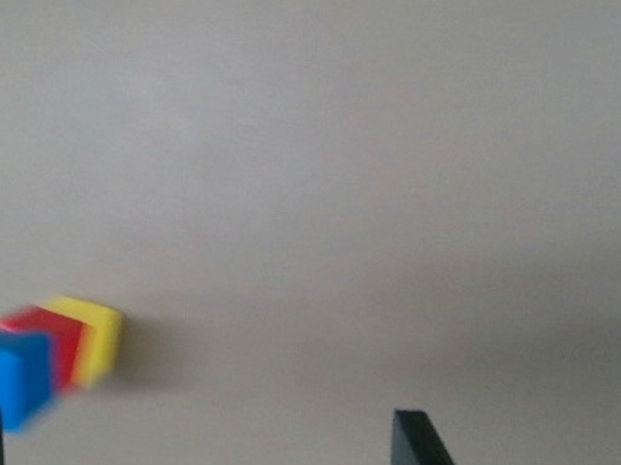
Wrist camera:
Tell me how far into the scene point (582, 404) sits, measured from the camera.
49.7 cm.

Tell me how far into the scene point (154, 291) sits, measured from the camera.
52.1 cm.

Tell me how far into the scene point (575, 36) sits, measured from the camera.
46.8 cm.

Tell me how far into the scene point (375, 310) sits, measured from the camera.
50.5 cm.

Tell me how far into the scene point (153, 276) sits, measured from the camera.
52.0 cm.

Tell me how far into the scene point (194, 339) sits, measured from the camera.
52.3 cm.

